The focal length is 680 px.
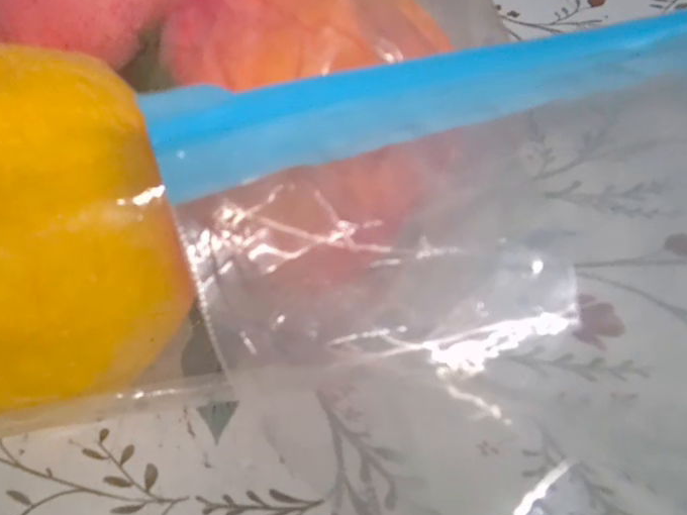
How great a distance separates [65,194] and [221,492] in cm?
7.0

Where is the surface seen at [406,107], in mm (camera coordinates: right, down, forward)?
(11, -28, 155)

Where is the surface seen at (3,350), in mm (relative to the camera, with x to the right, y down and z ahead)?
(-58, 14, 107)

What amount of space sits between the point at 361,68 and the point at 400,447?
0.078 m

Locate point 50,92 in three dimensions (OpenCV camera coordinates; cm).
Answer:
(-5.1, -2.7, 11.6)

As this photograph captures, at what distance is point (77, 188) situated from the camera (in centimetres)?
11.2

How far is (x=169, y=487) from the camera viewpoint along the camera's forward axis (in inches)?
5.58

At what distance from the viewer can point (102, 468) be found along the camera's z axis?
0.141 meters

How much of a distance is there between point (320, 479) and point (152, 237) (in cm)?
6.6

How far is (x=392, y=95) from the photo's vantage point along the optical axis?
0.152 metres

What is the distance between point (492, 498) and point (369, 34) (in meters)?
0.096

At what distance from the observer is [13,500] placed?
0.132 m

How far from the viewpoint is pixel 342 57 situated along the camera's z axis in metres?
0.149

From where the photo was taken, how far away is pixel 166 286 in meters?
0.122

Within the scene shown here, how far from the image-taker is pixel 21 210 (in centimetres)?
10.7

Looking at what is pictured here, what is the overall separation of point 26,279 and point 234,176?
4.3cm

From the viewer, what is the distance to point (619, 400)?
180mm
